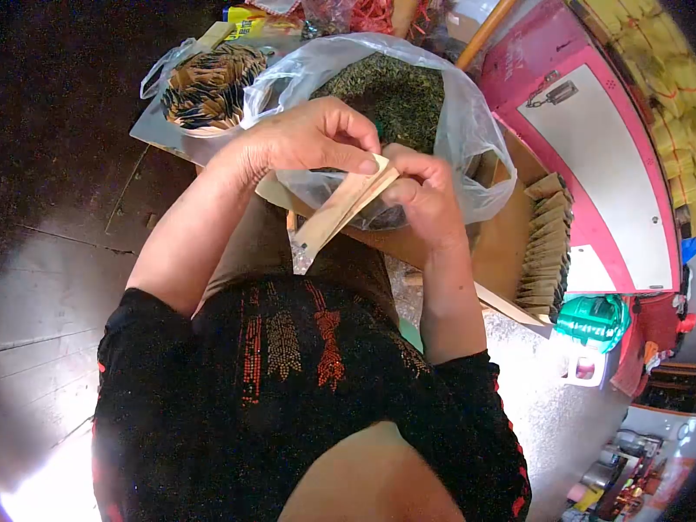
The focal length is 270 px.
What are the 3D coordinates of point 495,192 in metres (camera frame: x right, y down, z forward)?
(0.202, -0.092, 0.316)

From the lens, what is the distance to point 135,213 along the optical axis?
0.447 meters

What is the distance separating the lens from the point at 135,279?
0.195m

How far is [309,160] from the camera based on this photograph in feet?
0.641

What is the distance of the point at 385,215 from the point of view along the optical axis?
0.390m

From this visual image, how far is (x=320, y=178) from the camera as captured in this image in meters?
0.335

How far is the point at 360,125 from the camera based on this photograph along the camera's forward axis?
20.5 centimetres

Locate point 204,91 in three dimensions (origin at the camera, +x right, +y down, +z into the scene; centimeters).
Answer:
(-19.5, -23.3, 27.1)

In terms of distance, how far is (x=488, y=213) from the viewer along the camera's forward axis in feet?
1.110

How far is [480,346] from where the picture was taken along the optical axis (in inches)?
12.41

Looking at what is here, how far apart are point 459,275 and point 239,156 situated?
24.9cm

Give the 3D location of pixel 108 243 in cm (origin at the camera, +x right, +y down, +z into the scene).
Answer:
(-50.8, -3.5, 39.4)

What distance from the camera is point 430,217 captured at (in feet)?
0.778
